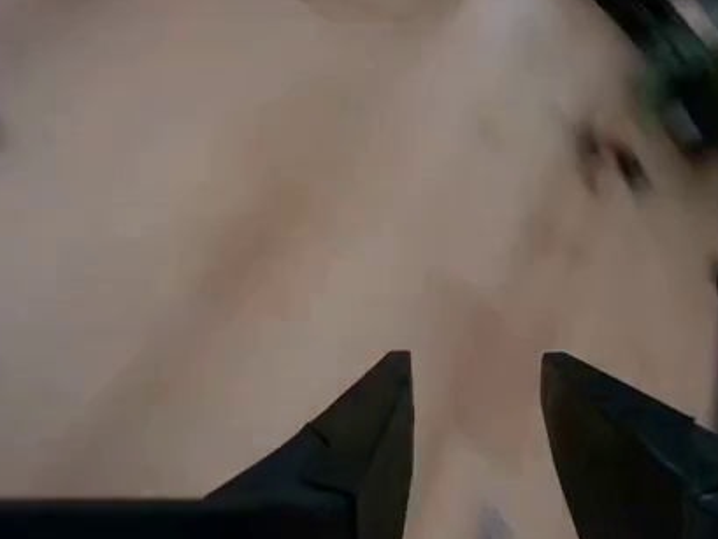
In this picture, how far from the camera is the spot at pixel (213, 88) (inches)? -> 11.0 in
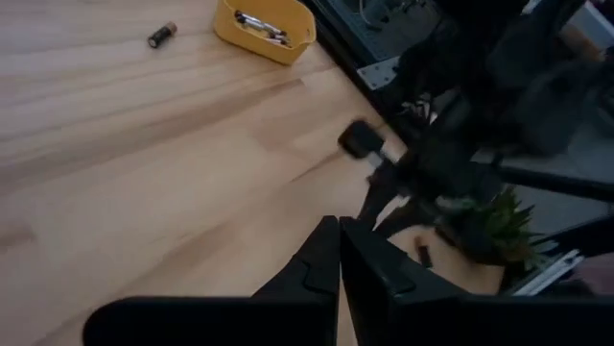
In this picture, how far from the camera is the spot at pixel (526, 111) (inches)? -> 9.9 in
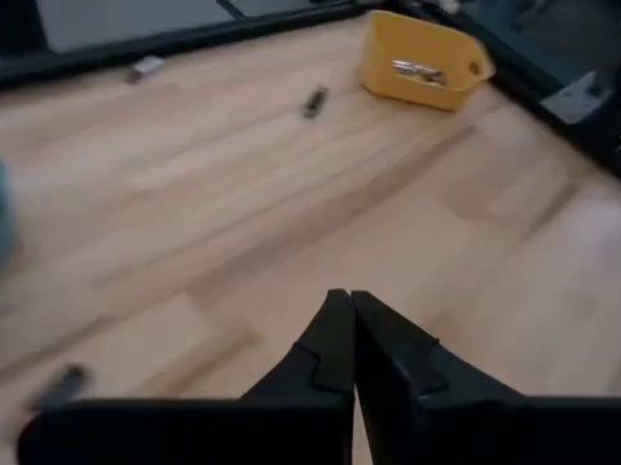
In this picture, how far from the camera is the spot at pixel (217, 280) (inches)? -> 12.5 in
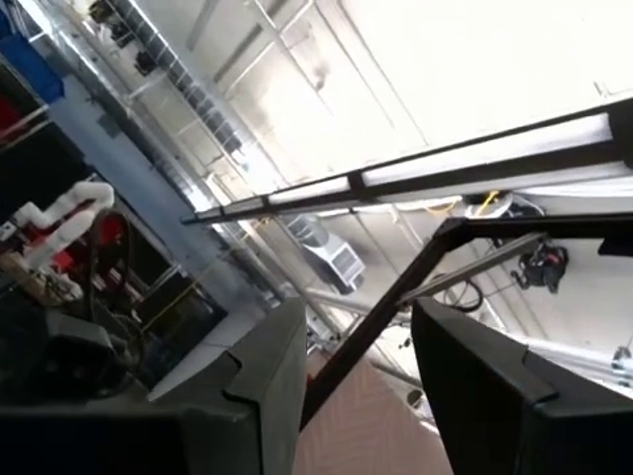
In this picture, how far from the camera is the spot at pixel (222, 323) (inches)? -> 186.1 in
